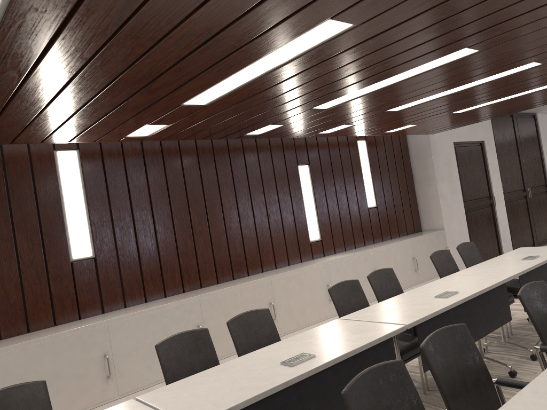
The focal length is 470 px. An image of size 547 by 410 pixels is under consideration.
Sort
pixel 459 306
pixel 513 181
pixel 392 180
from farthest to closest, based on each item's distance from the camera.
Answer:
pixel 513 181, pixel 392 180, pixel 459 306

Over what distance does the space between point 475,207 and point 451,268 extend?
413 centimetres

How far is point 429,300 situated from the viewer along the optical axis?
11.4 feet

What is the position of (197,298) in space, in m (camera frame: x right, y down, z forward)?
(-0.76, 0.93, 4.76)

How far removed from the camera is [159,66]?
254cm

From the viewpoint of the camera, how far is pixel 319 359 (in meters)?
2.52

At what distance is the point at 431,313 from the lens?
10.2 ft

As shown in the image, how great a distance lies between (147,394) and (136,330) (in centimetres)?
203

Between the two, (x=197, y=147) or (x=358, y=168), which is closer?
(x=197, y=147)

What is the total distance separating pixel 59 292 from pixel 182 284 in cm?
127

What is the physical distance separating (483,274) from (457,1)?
2.59 meters

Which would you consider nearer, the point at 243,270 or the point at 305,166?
the point at 243,270

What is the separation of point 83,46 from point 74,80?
18.9 inches

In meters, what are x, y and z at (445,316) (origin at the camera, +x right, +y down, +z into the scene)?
(1.17, 0.76, 3.23)

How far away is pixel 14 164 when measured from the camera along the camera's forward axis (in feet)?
13.9

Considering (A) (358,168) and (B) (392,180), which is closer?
(A) (358,168)

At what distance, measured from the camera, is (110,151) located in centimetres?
479

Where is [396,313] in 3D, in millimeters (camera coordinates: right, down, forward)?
(837, 740, 3232)

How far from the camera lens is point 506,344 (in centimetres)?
454

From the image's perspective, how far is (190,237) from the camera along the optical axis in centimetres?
526

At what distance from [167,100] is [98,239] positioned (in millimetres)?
2008

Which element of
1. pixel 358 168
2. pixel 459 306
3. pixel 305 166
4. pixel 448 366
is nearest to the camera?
pixel 448 366

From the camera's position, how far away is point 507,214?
9.36m
